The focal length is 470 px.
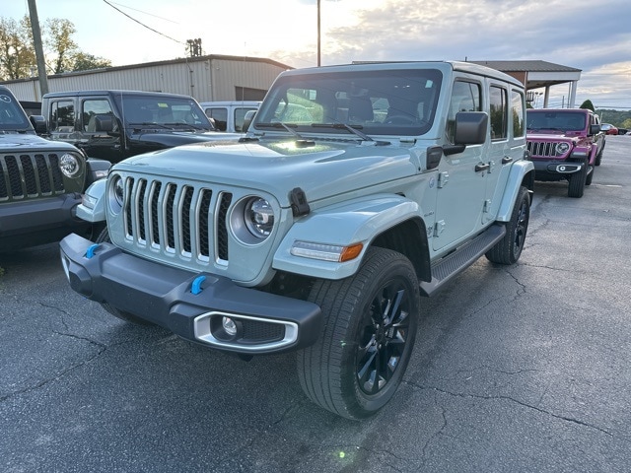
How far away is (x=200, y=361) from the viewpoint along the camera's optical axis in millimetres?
3135

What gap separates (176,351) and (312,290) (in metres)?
1.49

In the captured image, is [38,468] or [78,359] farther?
[78,359]

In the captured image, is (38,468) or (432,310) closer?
(38,468)

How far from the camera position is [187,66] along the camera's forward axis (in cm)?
2019

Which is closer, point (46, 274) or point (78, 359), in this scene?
point (78, 359)

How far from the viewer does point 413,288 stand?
2.64 meters

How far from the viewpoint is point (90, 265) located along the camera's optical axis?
2.54m

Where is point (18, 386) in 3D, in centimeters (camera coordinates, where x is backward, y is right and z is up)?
(-282, -177, -90)

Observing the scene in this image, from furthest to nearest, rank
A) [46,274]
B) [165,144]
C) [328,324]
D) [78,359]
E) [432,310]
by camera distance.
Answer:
[165,144] → [46,274] → [432,310] → [78,359] → [328,324]

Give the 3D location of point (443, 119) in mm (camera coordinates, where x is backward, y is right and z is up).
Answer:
(-3178, 856, 783)

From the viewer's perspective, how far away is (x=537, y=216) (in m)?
8.29

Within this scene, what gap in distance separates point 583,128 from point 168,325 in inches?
455

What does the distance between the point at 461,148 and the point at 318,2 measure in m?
23.2

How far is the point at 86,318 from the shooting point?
375cm

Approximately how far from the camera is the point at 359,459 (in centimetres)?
226

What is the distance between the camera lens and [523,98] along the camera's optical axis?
519cm

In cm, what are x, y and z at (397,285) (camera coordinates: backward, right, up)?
(-253, 44, -26)

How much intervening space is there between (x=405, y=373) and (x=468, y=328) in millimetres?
926

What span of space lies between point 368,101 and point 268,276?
1789 millimetres

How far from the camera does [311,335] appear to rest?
2.01 m

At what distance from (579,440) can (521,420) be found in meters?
0.28

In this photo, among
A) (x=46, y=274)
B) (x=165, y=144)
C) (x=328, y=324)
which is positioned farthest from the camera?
(x=165, y=144)
